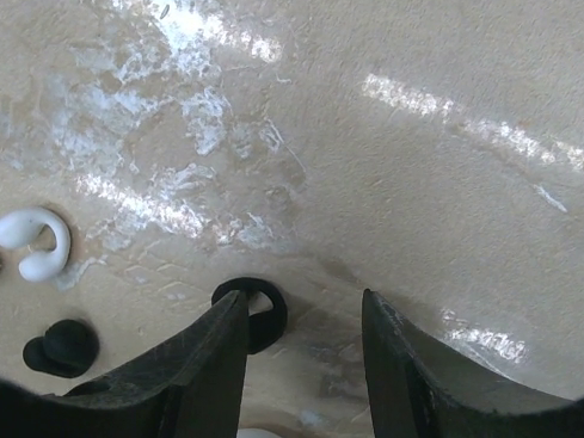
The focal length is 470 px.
camera-nearest of the spot at pixel (440, 344) and the spot at pixel (120, 308): The spot at pixel (440, 344).
the spot at pixel (492, 275) distance from viewpoint: 150 mm.
more distant: the spot at pixel (56, 235) or the spot at pixel (452, 73): The spot at pixel (56, 235).
the spot at pixel (264, 67) depth: 155 mm.
direct distance the spot at pixel (452, 73)–the spot at pixel (56, 235): 146 mm.
